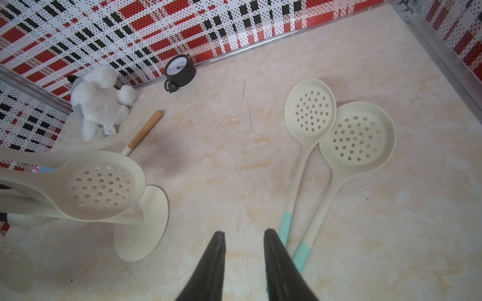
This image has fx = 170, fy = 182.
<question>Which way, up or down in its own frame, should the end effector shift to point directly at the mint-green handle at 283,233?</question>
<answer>Go down.</answer>
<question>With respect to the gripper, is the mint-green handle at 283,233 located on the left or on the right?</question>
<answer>Right!</answer>
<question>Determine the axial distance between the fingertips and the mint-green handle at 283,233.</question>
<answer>That'd be 12.0 cm.</answer>
